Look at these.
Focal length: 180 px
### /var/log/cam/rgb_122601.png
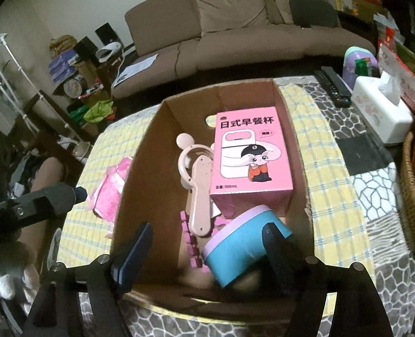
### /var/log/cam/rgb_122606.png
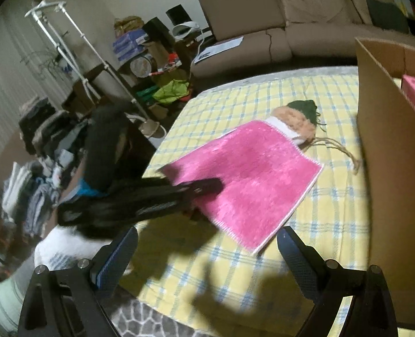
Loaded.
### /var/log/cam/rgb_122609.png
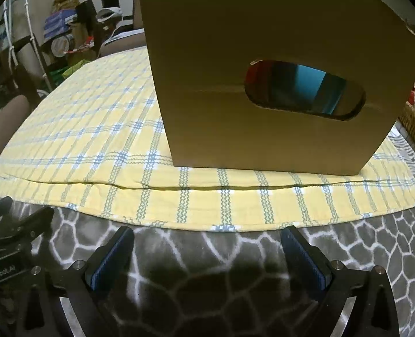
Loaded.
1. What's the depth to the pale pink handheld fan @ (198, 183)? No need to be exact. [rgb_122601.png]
0.29 metres
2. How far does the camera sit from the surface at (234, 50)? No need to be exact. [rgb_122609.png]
0.07 metres
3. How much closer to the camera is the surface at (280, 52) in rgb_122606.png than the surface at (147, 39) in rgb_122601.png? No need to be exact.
0.46 metres
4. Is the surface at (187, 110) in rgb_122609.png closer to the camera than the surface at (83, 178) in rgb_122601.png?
Yes
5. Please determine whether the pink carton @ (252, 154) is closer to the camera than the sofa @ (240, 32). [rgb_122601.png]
Yes
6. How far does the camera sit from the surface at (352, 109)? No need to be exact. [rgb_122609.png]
0.08 metres
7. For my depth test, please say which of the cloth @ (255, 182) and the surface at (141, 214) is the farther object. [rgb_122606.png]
The cloth @ (255, 182)
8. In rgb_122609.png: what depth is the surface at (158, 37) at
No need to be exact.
0.07 metres
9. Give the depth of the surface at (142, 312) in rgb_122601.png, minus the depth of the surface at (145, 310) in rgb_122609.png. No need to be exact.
0.15 metres
